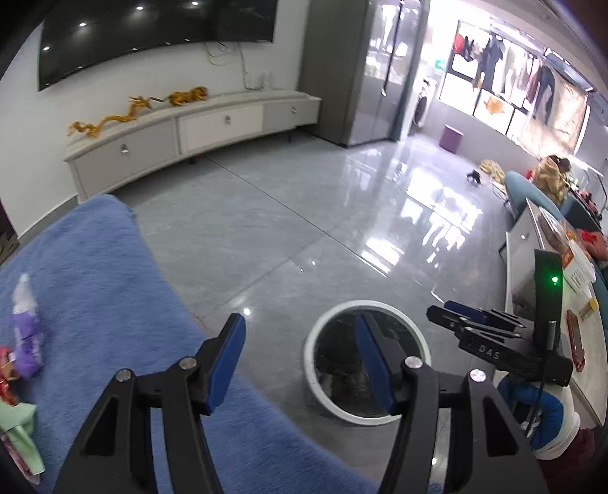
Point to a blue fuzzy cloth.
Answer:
(99,285)

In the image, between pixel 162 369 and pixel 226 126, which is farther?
pixel 226 126

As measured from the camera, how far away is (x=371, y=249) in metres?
0.951

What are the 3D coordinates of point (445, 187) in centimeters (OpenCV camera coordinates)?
(119.9, -56.6, 160.4)

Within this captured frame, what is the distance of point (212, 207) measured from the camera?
1.020 meters

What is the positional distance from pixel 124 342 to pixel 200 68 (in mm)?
1614

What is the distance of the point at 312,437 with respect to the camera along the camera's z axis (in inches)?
17.96

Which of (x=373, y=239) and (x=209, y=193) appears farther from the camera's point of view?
(x=209, y=193)

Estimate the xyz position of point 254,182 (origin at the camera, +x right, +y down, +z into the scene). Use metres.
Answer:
(-0.250, -0.397, 1.203)

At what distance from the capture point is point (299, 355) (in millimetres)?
615

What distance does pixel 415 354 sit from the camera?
0.395m

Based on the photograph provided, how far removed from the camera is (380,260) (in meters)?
0.911

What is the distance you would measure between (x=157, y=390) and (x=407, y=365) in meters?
0.090

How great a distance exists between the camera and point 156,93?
0.931 meters

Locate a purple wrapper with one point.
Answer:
(27,334)

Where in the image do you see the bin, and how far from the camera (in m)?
(315,334), 0.390 m

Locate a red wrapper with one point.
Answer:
[6, 374]

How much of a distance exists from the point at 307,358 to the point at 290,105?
1656 millimetres

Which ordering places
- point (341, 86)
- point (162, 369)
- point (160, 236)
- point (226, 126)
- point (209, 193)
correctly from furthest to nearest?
1. point (341, 86)
2. point (226, 126)
3. point (209, 193)
4. point (160, 236)
5. point (162, 369)

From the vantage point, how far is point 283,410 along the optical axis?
50.1 centimetres

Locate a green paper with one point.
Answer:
(21, 429)

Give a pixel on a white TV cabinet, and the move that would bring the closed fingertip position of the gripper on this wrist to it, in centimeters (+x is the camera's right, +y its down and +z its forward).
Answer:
(182, 133), offset (-64.1, -70.2, 89.7)

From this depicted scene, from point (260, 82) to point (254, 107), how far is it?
0.422m
